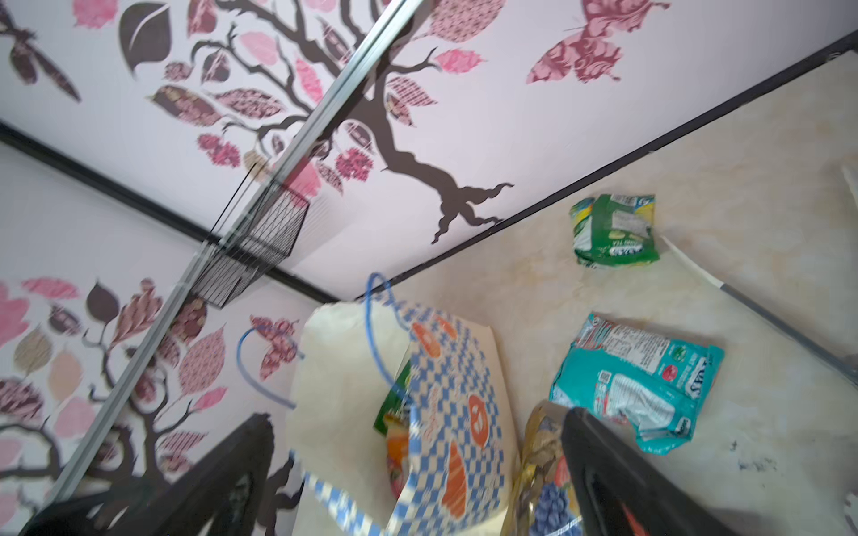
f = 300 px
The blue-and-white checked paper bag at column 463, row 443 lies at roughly 32 cm from the camera.
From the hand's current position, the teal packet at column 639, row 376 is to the right.
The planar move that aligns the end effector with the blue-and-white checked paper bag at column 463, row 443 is 5 cm to the right and 22 cm down.
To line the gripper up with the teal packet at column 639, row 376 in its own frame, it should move 25 cm to the right and 18 cm down.
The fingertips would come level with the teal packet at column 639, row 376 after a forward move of 19 cm.
